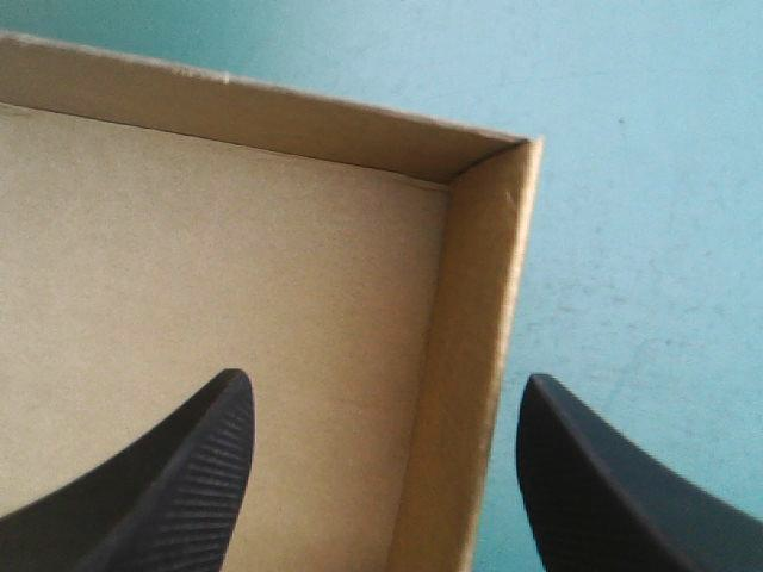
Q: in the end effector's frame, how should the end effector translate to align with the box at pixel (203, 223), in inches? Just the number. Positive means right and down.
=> [-2.8, -0.2]
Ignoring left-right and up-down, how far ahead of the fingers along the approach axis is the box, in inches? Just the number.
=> 4.6
